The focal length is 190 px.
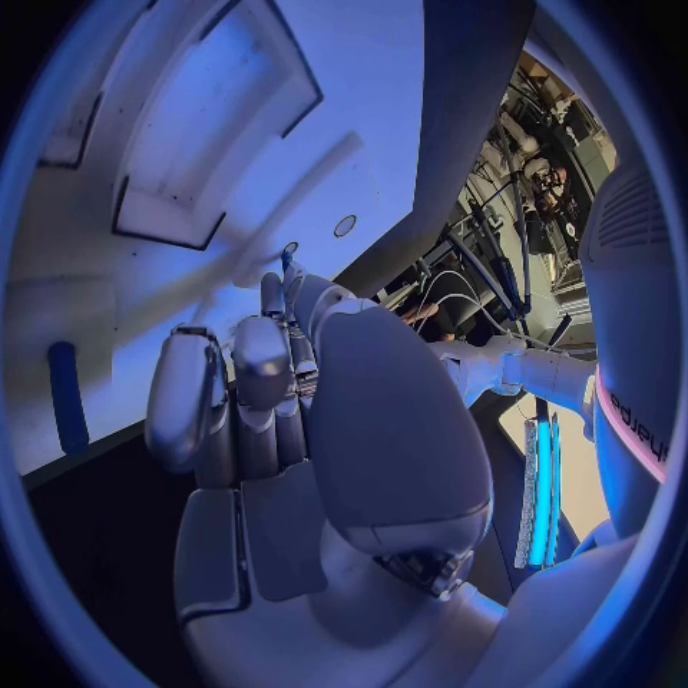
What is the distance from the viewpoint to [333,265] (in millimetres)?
215

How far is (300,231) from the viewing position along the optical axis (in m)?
0.125

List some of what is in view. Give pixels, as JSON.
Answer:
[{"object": "board", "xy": [331, 86]}, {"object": "blue bar", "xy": [65, 394]}]

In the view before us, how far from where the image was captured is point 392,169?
129 millimetres

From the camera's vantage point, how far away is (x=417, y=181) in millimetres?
171

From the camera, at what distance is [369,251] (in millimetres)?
267

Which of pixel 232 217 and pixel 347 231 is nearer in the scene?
pixel 232 217

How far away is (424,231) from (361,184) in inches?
11.94

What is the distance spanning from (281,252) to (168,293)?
0.080 metres

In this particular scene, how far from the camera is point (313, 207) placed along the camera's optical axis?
0.111m

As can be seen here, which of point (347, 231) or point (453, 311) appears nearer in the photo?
point (347, 231)

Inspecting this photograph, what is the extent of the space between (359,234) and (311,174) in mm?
105

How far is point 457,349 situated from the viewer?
0.274 m

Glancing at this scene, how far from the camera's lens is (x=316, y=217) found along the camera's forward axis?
4.78 inches

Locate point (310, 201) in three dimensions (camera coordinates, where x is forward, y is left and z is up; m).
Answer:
(0.105, 0.017, 0.069)

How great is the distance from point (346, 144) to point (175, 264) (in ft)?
0.352

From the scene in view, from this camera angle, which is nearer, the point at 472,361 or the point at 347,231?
the point at 347,231

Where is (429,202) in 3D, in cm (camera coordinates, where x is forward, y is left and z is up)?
(24.0, -13.4, 16.7)
